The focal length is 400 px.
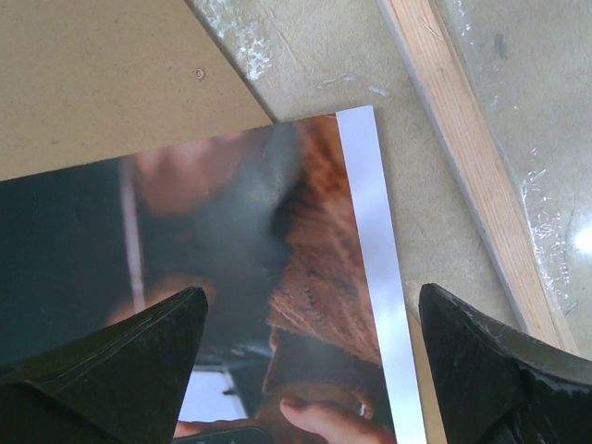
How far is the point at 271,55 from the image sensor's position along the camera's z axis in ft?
0.583

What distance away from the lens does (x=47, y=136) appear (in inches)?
8.07

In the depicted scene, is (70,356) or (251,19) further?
(251,19)

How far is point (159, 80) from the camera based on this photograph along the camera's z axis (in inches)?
7.34

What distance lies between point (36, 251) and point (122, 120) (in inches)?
3.55

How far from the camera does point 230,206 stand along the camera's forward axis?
19.6 centimetres

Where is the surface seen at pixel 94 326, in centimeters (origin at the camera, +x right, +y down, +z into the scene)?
(-11.2, 5.9, 23.2)

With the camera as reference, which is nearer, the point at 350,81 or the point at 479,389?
the point at 479,389

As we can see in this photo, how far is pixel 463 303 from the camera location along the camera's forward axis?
115 millimetres

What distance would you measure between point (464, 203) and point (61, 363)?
16.2 cm

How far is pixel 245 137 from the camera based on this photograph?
186 mm

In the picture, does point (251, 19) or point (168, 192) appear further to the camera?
point (168, 192)

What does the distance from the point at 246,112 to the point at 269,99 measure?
0.012 meters

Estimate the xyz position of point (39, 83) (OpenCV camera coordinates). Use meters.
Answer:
(-0.120, -0.065, 0.198)

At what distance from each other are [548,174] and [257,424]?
0.667 feet

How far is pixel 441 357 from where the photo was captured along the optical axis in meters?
0.117

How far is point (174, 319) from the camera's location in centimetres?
12.0
